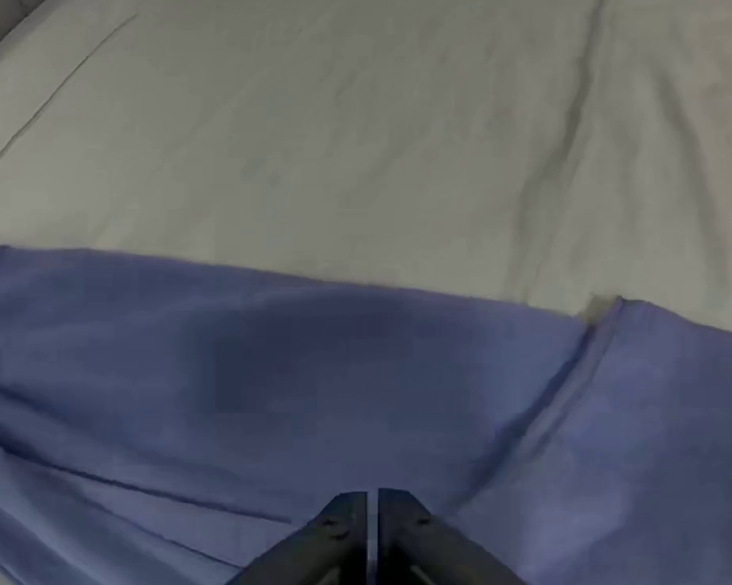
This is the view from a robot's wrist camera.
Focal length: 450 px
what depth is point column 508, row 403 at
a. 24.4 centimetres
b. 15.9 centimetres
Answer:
b
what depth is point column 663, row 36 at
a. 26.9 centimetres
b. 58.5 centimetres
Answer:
a
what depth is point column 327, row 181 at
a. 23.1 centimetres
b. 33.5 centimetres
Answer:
a
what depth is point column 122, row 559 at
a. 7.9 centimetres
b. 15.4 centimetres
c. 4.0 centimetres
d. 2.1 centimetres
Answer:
b
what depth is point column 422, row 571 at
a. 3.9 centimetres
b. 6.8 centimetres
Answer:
b
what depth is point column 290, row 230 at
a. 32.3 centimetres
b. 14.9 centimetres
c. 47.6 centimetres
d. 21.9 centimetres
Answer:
d
